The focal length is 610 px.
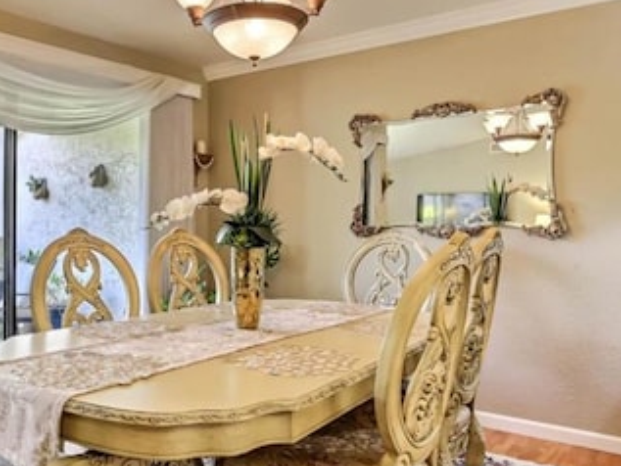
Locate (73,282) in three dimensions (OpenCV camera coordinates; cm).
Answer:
(-94, 20, 233)

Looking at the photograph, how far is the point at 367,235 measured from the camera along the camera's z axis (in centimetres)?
406

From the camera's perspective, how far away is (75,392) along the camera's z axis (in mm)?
1334

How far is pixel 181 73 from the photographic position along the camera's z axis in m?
4.57

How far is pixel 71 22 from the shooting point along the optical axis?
3559mm

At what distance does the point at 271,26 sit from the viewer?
211cm

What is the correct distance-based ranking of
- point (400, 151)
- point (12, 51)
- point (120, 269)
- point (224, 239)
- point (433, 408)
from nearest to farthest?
point (433, 408) → point (224, 239) → point (120, 269) → point (12, 51) → point (400, 151)

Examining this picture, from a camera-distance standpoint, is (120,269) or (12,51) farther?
(12,51)

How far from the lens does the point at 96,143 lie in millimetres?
4154

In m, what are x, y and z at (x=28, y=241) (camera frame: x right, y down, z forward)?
(-1.82, 0.06, 3.74)

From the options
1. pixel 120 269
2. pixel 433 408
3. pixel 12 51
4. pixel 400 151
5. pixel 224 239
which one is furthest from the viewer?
pixel 400 151

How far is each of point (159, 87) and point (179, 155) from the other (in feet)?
1.63

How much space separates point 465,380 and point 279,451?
701 millimetres

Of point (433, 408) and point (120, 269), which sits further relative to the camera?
point (120, 269)

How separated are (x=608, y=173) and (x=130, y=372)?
2794 mm

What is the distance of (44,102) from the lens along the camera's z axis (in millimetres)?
3317

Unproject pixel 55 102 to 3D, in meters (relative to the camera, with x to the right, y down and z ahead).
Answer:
(-1.48, -0.76, 3.38)

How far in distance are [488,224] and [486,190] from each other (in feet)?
0.62

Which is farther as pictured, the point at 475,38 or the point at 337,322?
the point at 475,38

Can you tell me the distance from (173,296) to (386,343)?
4.99ft

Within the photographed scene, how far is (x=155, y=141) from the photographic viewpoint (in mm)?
4115

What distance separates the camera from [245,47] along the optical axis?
2193 mm

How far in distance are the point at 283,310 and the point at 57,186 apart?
7.05 ft
